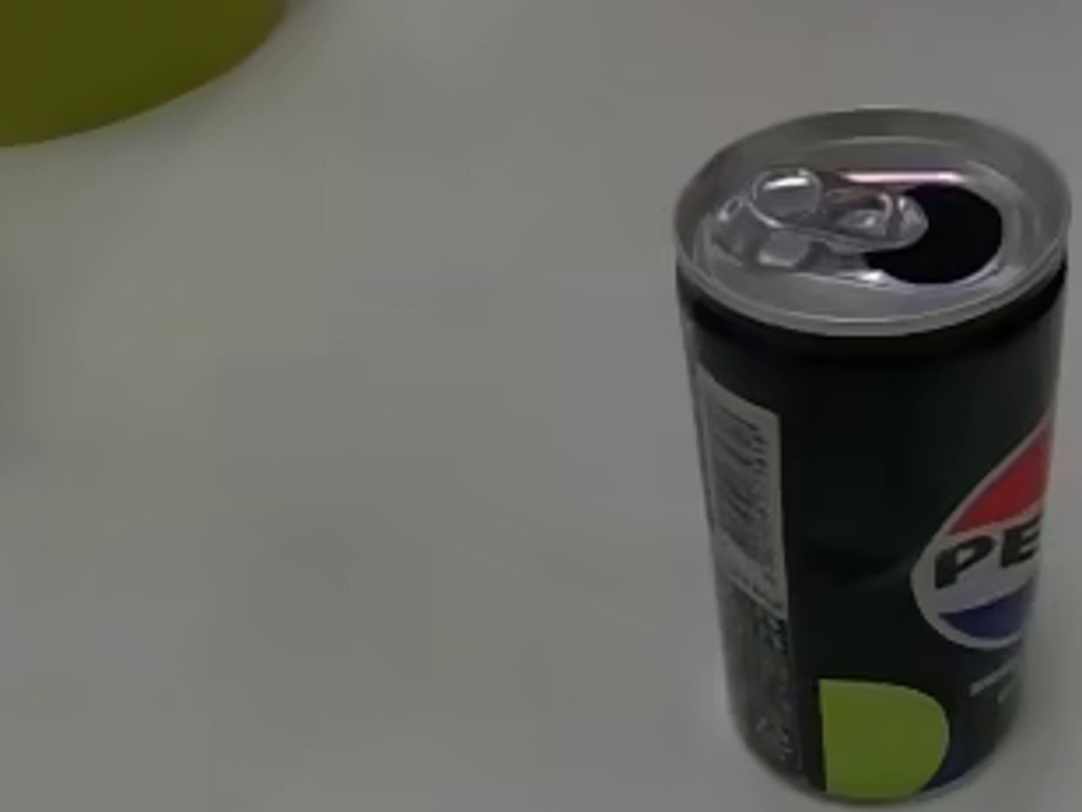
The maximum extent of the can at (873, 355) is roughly 4in.
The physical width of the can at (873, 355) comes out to 2in.
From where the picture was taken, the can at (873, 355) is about 7in away.
